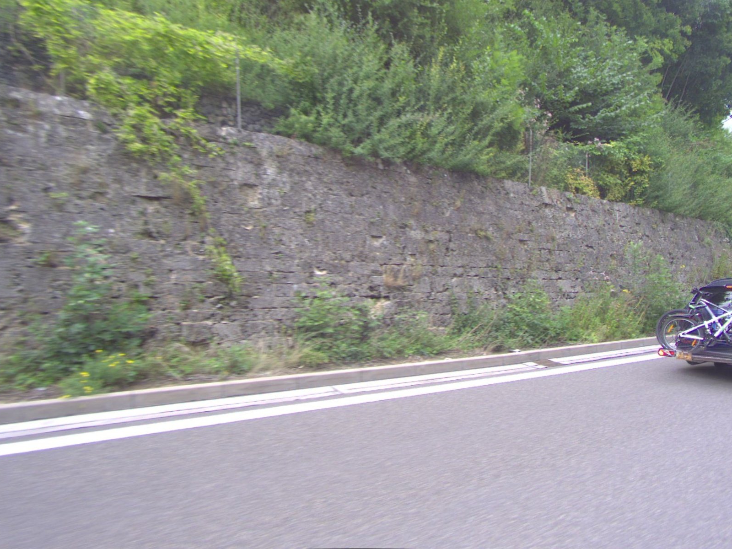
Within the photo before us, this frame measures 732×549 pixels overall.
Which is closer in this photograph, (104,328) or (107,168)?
(104,328)

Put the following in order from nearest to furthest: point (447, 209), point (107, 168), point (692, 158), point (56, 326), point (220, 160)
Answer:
point (56, 326) < point (107, 168) < point (220, 160) < point (447, 209) < point (692, 158)

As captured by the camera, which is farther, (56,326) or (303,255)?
(303,255)

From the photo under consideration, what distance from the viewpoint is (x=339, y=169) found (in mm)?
8537

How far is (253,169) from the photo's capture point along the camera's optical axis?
7623 millimetres

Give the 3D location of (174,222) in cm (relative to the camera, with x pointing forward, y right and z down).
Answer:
(676, -288, -75)

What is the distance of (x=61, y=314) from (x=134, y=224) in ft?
5.11

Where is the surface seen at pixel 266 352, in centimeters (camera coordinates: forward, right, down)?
(693, -155, 116)

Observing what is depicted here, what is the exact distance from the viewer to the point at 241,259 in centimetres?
714

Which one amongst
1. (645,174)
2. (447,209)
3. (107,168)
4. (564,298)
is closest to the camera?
(107,168)

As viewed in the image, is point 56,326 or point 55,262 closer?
point 56,326

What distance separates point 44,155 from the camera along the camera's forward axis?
602 cm

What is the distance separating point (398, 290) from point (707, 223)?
53.2ft

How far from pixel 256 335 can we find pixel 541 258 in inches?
297

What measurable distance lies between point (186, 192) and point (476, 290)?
6022mm

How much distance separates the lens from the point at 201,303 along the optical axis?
263 inches

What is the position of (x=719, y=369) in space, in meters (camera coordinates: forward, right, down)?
(5.90, 4.61, 1.20)

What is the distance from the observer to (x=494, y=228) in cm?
1058

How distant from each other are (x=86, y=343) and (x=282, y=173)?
155 inches

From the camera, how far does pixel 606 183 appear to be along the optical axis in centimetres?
1425

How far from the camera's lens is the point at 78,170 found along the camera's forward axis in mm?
6217

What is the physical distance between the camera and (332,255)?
8.00 metres

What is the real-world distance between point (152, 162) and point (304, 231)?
2.56 meters
